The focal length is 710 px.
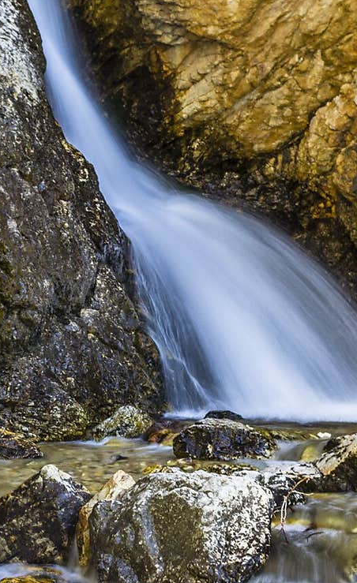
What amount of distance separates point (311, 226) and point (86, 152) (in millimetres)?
2984

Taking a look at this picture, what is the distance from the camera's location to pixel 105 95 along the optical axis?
9640mm

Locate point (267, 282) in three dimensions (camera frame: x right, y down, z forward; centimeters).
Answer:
(107, -11, 846)

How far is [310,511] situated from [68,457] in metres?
2.05

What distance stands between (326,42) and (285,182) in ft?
5.80

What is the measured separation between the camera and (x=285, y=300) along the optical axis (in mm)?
8355

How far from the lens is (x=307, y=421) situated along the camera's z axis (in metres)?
6.67

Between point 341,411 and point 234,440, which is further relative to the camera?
point 341,411

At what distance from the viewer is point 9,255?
6.15 meters

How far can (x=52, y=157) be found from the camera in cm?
705

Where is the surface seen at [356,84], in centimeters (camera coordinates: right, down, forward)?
(205, -236, 818)

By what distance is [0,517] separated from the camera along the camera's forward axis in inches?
157

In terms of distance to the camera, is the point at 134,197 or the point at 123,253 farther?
the point at 134,197

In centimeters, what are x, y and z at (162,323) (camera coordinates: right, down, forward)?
(-17, 35, 760)

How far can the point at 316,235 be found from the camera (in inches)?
355

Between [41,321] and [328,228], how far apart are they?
13.8 feet

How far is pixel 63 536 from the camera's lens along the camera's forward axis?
12.7ft

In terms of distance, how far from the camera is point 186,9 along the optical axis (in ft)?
27.4

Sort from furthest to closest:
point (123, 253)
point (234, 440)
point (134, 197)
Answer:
point (134, 197), point (123, 253), point (234, 440)

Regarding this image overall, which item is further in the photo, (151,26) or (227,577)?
(151,26)

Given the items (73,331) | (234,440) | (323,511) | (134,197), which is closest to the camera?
(323,511)

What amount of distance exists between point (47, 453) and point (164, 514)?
2131mm

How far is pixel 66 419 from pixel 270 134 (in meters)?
4.71
